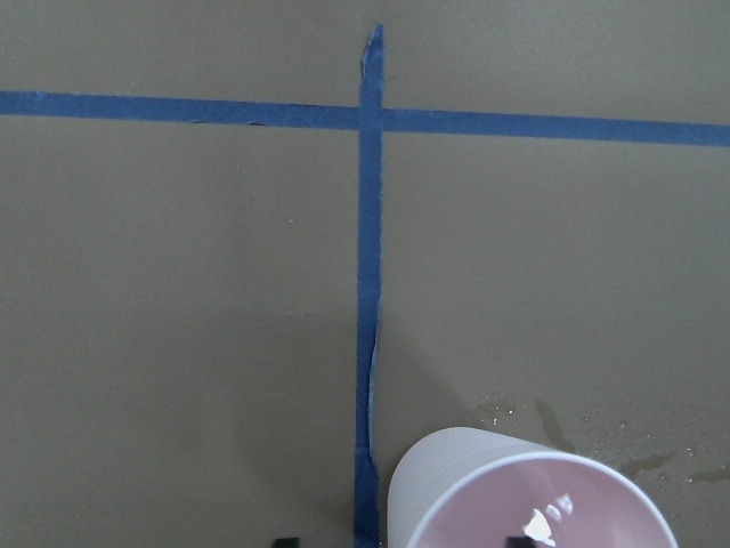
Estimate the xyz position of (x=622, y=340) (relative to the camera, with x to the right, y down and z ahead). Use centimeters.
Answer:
(11.4, 2.8, 23.5)

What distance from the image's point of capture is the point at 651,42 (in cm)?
24.6

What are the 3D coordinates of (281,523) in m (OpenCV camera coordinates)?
(-0.034, 0.100, 0.215)

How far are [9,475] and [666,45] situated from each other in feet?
1.11

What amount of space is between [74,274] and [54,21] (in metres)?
0.11

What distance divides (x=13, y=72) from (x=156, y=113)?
0.197ft

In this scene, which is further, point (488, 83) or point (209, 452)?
point (488, 83)

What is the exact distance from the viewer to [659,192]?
0.791ft

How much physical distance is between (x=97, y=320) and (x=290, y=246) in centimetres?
8.3

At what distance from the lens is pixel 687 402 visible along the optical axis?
0.24 metres

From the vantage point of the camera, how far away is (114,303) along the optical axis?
21.4 centimetres

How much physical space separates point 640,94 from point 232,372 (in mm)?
220

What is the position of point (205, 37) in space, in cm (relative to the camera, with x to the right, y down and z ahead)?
(-6.8, -10.2, 22.5)

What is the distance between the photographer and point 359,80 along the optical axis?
230 millimetres

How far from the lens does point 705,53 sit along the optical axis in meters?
0.25

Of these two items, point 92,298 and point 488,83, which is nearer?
point 92,298

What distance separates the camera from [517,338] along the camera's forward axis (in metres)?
0.23

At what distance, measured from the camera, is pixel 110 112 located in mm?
219

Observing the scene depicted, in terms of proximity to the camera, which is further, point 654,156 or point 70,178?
point 654,156

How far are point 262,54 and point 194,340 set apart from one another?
0.12 m

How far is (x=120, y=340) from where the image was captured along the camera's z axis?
214 millimetres
